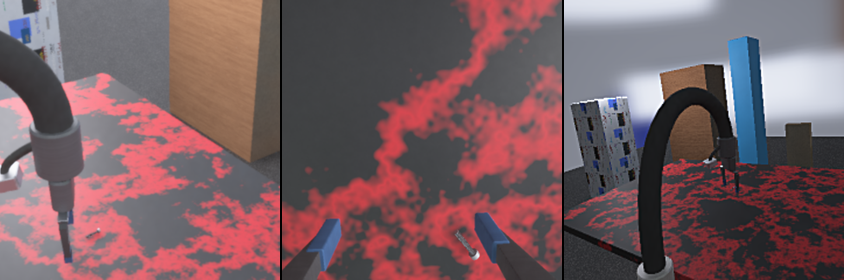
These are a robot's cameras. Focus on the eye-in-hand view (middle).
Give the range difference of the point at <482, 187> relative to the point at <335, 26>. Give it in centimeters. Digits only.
3.5
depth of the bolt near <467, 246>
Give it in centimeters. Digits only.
16.8
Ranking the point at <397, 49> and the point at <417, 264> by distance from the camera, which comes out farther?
point at <417, 264>
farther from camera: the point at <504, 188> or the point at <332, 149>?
point at <504, 188>
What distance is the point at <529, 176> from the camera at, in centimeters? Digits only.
16.9
